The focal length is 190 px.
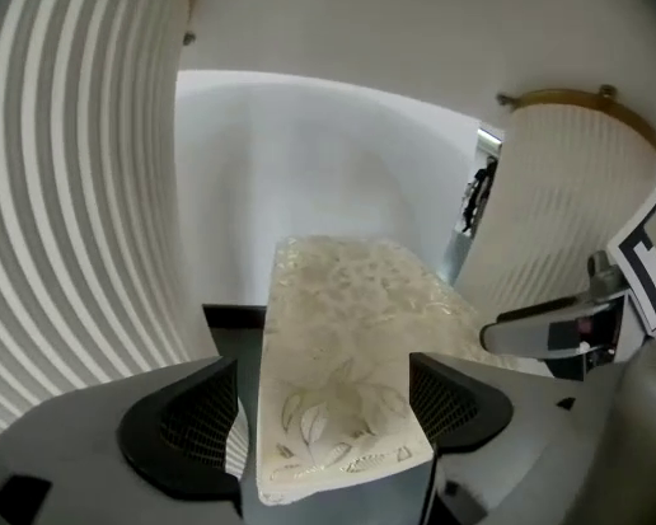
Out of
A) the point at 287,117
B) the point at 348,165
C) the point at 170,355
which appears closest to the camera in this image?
the point at 170,355

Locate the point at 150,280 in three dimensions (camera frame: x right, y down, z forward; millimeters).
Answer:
(-303, 31, 256)

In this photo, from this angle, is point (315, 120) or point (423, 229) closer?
point (315, 120)

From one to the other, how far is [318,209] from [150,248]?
38.0 cm

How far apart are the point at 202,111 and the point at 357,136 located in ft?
1.209

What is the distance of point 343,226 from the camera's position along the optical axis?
1.725 ft

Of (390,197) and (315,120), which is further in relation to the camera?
(390,197)

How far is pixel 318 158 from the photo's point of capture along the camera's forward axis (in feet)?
1.404

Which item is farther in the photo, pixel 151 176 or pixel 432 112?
pixel 432 112

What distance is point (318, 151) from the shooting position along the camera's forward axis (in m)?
0.420

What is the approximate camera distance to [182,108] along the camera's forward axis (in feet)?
0.982

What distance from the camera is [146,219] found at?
24.0cm

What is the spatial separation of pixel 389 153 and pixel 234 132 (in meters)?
0.379

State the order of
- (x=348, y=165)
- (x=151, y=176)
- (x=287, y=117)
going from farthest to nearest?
(x=348, y=165) > (x=287, y=117) > (x=151, y=176)

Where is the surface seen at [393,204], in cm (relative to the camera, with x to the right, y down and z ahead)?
(18.3, -16.3, 50.9)

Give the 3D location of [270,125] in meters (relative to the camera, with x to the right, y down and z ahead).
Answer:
(-0.128, -0.309, 0.366)

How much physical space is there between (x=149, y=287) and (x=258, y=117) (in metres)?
0.412

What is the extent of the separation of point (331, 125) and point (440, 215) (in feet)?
1.328

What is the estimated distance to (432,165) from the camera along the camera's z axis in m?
0.462

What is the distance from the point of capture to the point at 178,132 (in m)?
0.336

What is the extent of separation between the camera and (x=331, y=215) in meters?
0.504

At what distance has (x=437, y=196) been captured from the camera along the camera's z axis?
1.656ft

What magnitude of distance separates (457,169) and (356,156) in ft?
1.000
